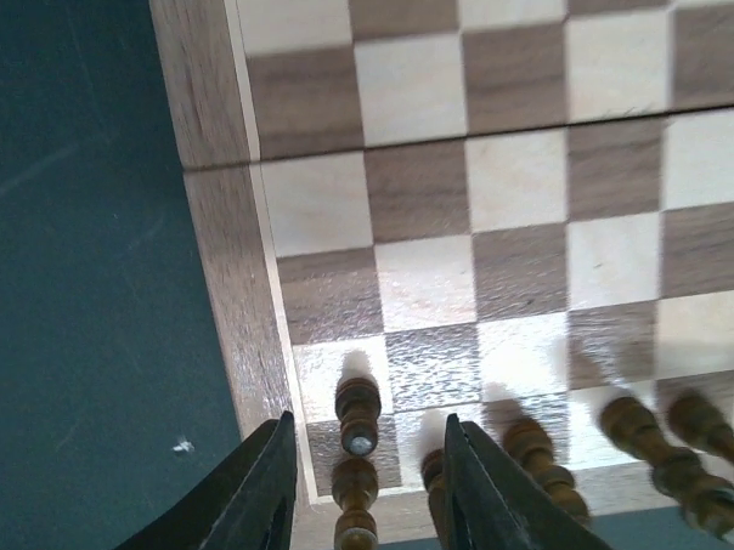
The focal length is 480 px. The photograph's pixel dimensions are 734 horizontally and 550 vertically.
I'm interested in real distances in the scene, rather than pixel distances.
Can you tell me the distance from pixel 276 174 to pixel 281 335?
52 millimetres

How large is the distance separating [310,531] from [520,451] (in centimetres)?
8.3

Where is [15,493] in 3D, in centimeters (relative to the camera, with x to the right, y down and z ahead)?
(-14.6, 9.1, 19.5)

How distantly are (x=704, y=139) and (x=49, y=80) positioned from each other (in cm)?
21.2

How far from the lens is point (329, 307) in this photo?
15.4 cm

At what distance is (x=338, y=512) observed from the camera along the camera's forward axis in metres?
0.174

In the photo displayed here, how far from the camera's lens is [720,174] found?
0.148 metres

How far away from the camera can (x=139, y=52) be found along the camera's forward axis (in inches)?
6.19

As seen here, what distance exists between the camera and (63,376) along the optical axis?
183 mm

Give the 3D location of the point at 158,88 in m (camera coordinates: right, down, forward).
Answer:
(-0.070, -0.063, 0.160)

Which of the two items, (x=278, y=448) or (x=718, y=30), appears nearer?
(x=278, y=448)

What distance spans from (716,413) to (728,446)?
1.5 cm

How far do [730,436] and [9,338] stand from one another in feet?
0.839

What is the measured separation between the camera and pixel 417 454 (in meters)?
0.168

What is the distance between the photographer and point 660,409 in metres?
0.168

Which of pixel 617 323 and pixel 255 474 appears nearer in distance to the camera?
pixel 255 474

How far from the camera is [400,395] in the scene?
6.40 inches

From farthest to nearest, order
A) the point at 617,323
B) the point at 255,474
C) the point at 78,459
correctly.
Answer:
the point at 78,459 → the point at 617,323 → the point at 255,474

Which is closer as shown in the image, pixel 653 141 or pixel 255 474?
pixel 255 474

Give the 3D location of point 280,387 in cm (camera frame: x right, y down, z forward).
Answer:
(-2.9, 3.8, 16.0)

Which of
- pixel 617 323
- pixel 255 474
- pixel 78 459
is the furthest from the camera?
pixel 78 459

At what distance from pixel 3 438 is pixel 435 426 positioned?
0.172 m

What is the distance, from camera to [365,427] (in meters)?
0.137
